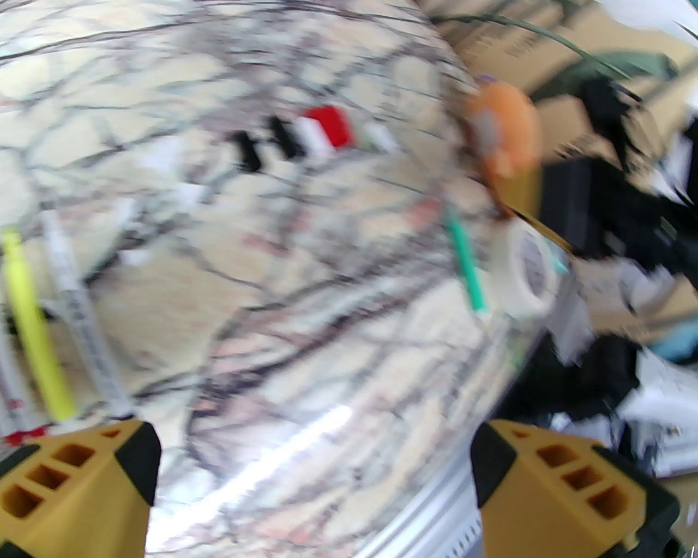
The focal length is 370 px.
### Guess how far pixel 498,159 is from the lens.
0.373 m.

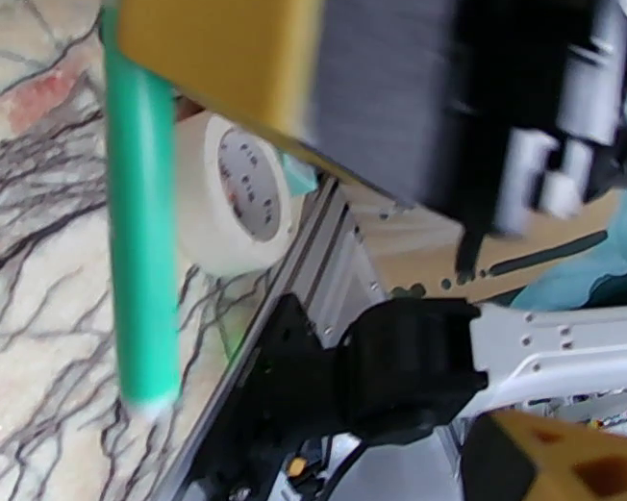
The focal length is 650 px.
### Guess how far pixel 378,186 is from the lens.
0.122 m.

